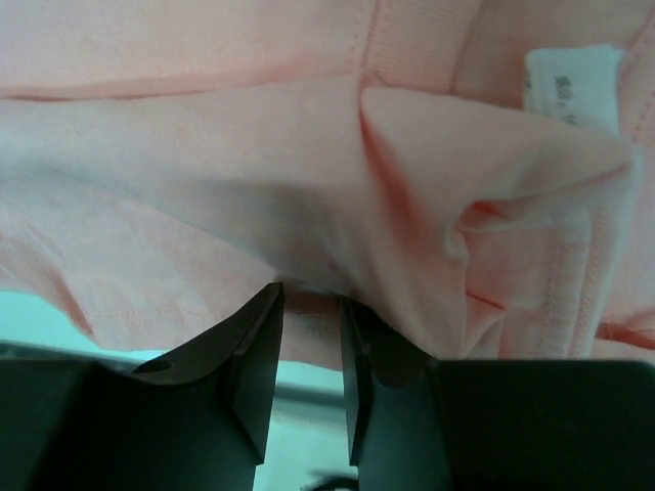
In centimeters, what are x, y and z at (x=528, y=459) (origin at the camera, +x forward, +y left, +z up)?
(2.9, -1.5, -1.5)

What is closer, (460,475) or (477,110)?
(460,475)

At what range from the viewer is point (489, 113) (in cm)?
9.2

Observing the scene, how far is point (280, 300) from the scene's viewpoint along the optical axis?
0.142 meters

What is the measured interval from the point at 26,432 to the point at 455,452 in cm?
3.3

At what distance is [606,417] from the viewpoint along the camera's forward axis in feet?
0.102

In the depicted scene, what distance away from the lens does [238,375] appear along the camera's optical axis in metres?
0.078

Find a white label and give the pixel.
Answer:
[572,87]

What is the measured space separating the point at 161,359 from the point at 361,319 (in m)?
0.050

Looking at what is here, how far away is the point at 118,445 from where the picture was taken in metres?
0.040

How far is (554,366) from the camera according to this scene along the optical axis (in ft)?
0.111

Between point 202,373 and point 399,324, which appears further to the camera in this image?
point 399,324

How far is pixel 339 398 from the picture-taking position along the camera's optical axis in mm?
181

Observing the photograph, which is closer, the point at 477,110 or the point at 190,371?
the point at 190,371

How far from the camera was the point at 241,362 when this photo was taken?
0.262 feet

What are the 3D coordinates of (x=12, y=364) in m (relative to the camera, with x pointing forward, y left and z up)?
(0.034, 0.027, -0.010)

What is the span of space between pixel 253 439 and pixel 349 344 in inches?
1.24

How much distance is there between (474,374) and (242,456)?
6.6 centimetres
